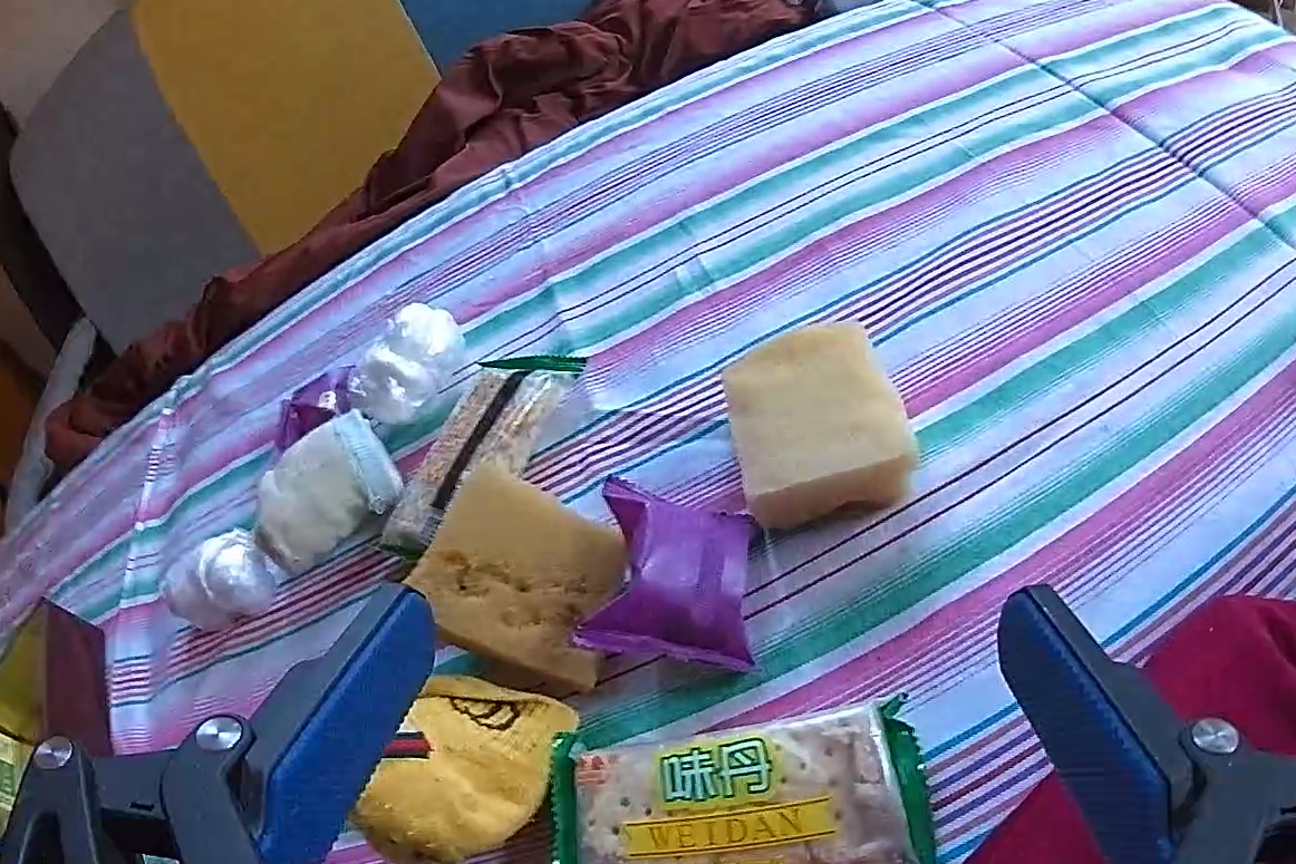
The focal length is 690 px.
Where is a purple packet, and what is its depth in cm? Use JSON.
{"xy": [688, 554], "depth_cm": 20.0}
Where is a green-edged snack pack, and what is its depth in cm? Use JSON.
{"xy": [806, 802], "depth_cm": 15.3}
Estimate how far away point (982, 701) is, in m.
0.173
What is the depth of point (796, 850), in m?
0.146
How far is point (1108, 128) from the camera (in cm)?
30.9
